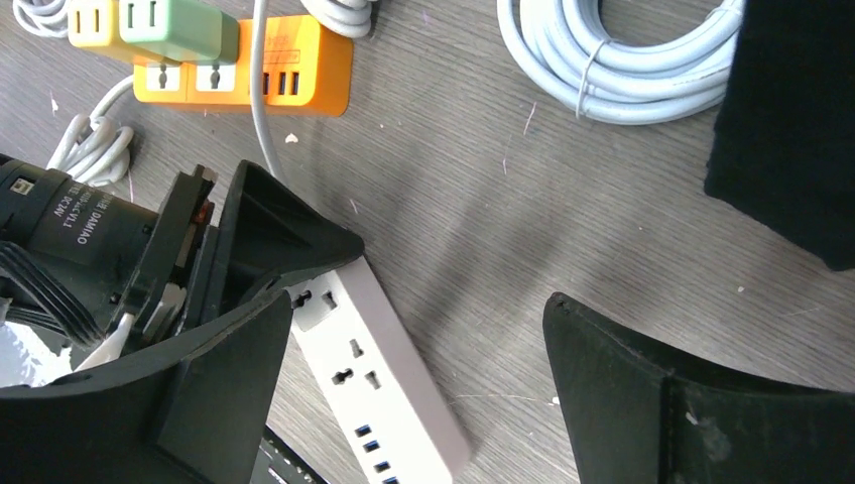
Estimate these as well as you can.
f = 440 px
### If only the left half of the picture were blacked out, would the yellow plug near (84, 32) be mostly blacked out too?
yes

### Is the gripper's horizontal pixel coordinate larger or smaller than the green plug near (182, 29)'s, when x is measured from the right edge of the camera image?
smaller

### To touch the green plug near (182, 29) and then the white power strip near (396, 418), should the gripper travel to the left or right?
right

### Which side of the white power strip near (396, 418), right or left in the camera view, faces away from the yellow plug near (84, 32)?
right

### If a wipe transition reveals the image starting from the right edge, is the gripper revealed after or before the orange power strip near (307, 50)?
before

### Would a small rightward step of the gripper, as seen by the wrist camera, shrink its side-to-side gap to the orange power strip near (307, 50)?
no

